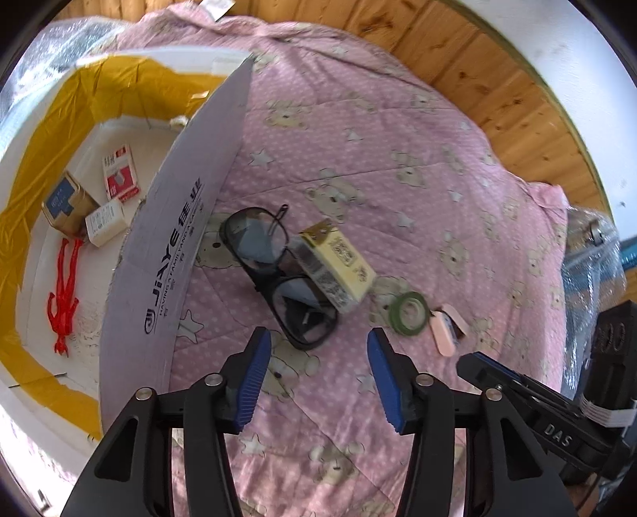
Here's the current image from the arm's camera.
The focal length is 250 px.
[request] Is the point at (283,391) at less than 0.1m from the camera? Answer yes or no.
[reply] No
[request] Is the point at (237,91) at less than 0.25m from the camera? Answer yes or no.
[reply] Yes
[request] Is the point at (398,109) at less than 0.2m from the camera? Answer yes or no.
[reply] No
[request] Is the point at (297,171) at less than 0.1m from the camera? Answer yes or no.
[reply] No
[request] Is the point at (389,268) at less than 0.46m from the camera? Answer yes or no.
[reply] Yes
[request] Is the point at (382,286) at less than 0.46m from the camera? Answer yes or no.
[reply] Yes
